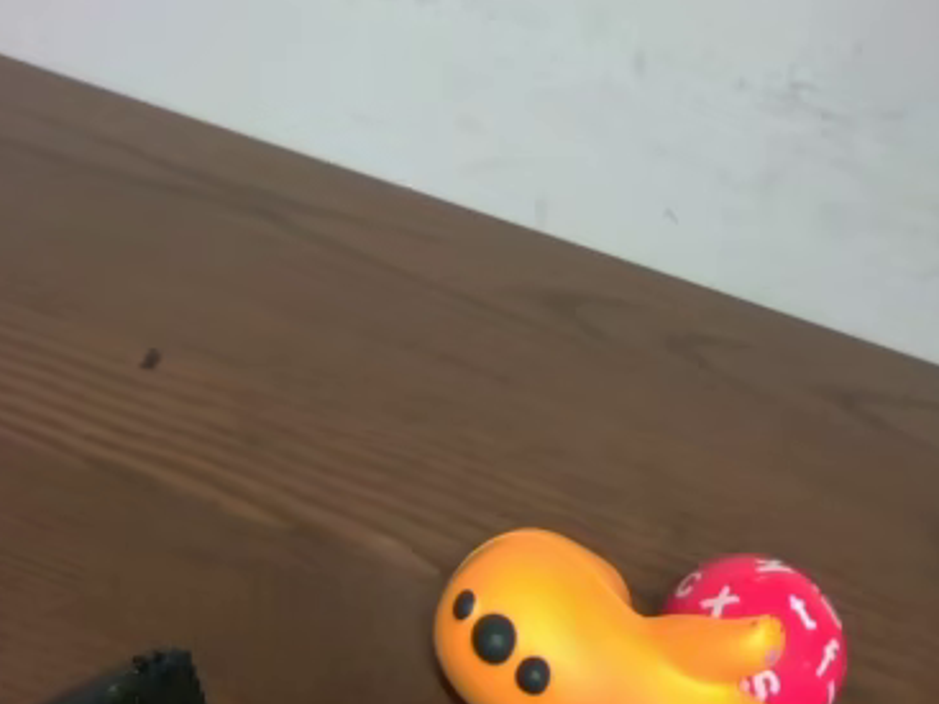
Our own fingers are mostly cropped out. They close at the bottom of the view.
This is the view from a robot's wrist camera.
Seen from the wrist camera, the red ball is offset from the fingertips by 5.4cm to the right.
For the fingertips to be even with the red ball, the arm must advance 15.0cm.
